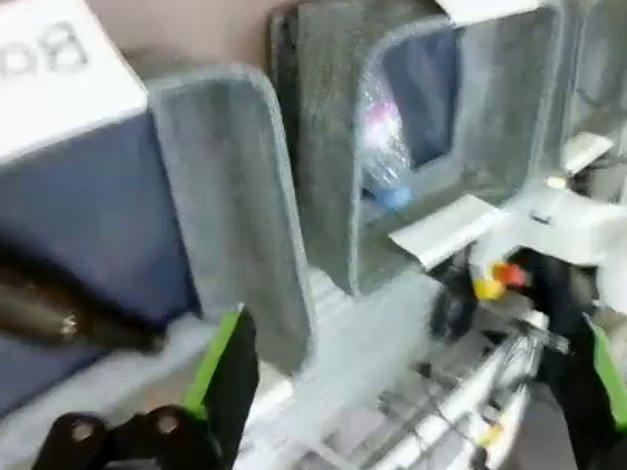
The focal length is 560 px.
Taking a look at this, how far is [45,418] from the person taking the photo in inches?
13.79

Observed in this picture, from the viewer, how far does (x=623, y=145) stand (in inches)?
70.25

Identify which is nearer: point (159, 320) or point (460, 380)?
point (159, 320)

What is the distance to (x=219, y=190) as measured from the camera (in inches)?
14.50

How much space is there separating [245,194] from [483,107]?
0.336m

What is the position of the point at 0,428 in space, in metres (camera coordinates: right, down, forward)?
(-0.219, 0.136, 0.335)

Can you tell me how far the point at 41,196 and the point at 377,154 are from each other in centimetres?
26.3

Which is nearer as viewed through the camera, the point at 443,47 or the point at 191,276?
the point at 191,276

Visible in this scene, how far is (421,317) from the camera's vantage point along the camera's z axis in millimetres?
1047

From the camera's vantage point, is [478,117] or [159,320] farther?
[478,117]

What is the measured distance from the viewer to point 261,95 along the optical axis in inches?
11.42

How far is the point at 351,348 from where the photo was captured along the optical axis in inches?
35.97

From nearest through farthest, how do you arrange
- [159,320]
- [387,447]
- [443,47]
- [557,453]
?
[159,320]
[443,47]
[387,447]
[557,453]

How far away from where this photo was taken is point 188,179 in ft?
1.212

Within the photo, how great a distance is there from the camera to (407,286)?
964 millimetres

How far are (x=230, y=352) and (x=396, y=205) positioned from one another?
0.401 m

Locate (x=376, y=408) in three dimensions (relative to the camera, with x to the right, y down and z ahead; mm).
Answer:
(118, 341, 1063)

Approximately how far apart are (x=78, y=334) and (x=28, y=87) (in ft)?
0.522

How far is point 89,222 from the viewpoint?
346 millimetres

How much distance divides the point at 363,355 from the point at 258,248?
2.045 ft

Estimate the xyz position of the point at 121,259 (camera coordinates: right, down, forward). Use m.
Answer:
(-0.132, 0.018, 0.372)

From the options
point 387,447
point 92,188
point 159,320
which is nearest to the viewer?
point 92,188

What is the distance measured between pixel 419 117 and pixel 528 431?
2.948 metres
